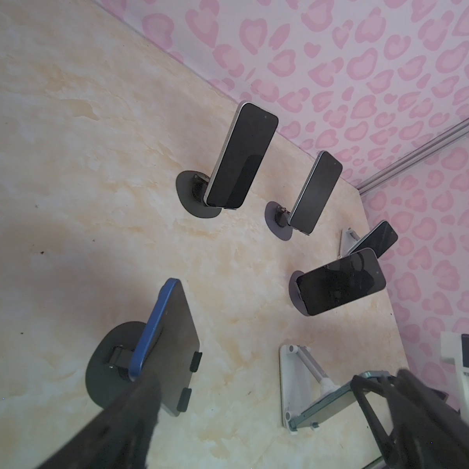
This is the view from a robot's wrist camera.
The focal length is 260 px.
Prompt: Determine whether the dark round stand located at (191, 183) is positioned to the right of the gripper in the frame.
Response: Nope

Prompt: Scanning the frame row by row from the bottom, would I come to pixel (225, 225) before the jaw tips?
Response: Nope.

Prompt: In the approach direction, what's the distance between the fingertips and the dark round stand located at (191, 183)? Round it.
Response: About 36 centimeters, forward only.

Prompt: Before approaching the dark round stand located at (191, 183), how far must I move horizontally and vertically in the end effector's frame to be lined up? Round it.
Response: You'd move 13 centimeters to the left and 4 centimeters down.

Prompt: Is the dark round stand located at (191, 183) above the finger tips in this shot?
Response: Yep.

